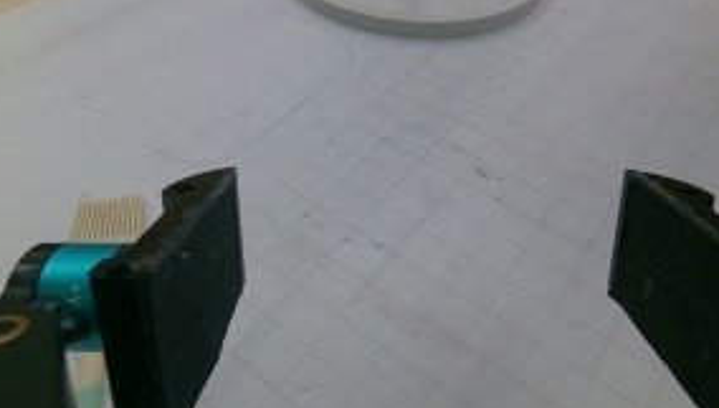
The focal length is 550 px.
Query: How far back from the lens is the surface at (54, 49)? Report lengths in cm.
Result: 35.4 cm
Query: in the picture how much farther away the surface at (254, 373) is than the surface at (213, 310)
Report lengths in cm.
Result: 13.0 cm
Query: Let me check the distance from the surface at (29, 3) to the surface at (327, 105). Report lengths in cm.
Result: 24.4 cm
Query: What is the distance between the camera and the surface at (327, 105)? Report lengths in cm.
Result: 32.2 cm
